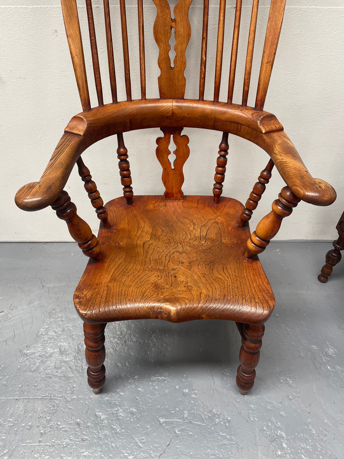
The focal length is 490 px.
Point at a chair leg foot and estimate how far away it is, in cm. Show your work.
Position in the image: (249, 356)
Edge pixels: (242, 394), (254, 325)
Size in the image = √((254 − 242)² + (394 − 325)²) = 70 px
Actual size ≈ 19.1 cm
Depth = focal length × actual size ÷ size in the image = 490 × 19.1 ÷ 70 = 133.7 cm
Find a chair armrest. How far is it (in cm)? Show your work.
Position in the image: (288, 165)
Edge pixels: (232, 123), (331, 204)
Size in the image = √((331 − 232)² + (204 − 123)²) = 128 px
Actual size ≈ 29.3 cm
Depth = focal length × actual size ÷ size in the image = 490 × 29.3 ÷ 128 = 112.2 cm
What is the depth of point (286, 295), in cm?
178.3
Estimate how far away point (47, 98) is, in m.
1.622
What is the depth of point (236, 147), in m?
1.740
